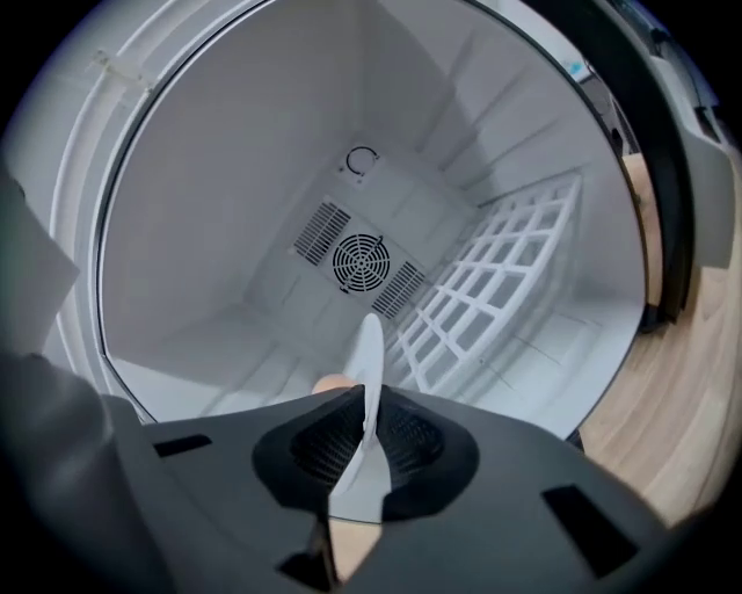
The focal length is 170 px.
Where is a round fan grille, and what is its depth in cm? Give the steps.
Pixel: (362, 256)
Opposite edges: (361, 234), (361, 291)
Size in the image = 291 - 234 = 57 px
True size ≈ 8.2 cm
Depth = focal length × true size / size in the image = 170 × 8.2 / 57 = 24.5 cm
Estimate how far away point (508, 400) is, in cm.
17.8
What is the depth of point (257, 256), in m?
0.233
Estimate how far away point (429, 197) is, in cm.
22.7
